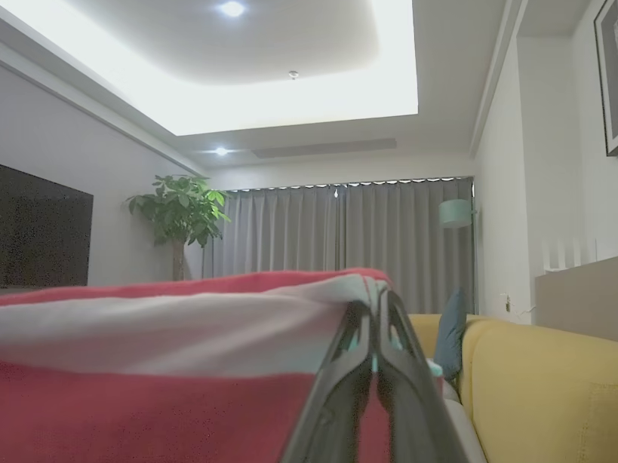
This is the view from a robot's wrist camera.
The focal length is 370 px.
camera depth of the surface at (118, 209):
132.5 in.
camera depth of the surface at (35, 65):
109.7 in.
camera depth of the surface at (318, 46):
106.5 in.
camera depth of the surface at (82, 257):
114.9 in.
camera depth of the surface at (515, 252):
75.7 in.
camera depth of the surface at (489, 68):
100.1 in.
